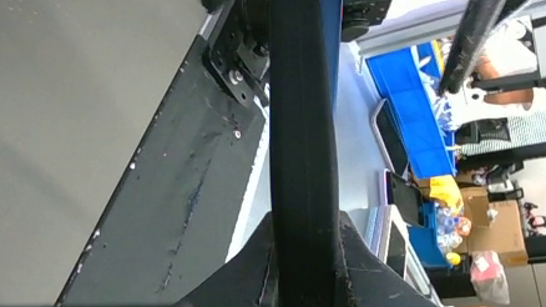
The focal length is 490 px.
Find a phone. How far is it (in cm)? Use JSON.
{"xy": [302, 109], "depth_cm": 8.7}
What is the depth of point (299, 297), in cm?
9.3
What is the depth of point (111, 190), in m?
0.30
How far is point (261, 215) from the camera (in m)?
0.46
